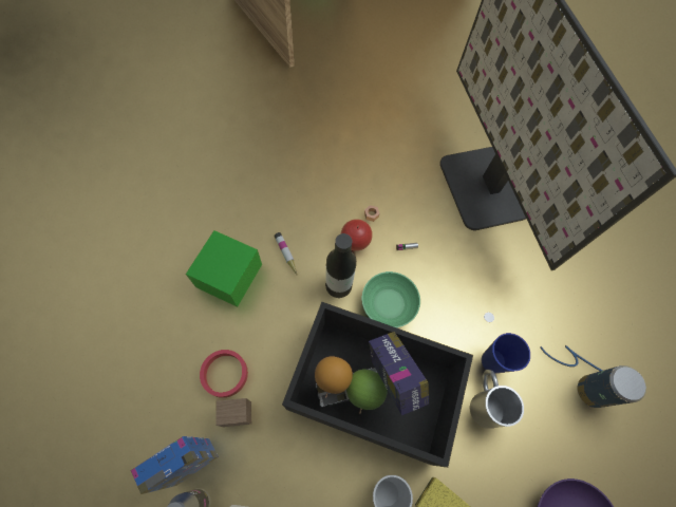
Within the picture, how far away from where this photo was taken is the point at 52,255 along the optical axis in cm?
99.8

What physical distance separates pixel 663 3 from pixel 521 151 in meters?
1.030

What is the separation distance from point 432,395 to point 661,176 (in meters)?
0.553

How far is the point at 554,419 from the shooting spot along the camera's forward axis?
89.2 cm

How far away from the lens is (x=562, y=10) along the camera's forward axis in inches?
28.19

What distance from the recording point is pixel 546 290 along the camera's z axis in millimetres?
1004

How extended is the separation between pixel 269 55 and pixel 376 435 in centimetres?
105.2

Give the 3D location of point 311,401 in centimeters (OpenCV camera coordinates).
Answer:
(-5.4, 29.8, 88.6)

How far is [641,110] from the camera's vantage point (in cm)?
123.4

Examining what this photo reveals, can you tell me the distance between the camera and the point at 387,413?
0.883m

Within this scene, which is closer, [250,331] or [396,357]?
[396,357]

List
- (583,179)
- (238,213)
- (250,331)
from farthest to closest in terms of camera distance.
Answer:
(238,213) → (250,331) → (583,179)

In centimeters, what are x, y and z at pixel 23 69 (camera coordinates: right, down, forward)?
(-86.5, -50.7, 121.6)

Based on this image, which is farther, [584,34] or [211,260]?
[211,260]

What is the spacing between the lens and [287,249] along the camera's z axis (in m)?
1.006

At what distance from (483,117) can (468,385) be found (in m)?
0.603

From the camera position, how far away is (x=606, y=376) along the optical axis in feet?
2.703

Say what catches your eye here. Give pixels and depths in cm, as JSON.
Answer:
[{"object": "mug", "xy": [498, 402], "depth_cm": 89.7}, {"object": "marker", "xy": [285, 250], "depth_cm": 100.3}, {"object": "can", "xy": [612, 387], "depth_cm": 80.5}, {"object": "block", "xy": [233, 412], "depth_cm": 81.3}]
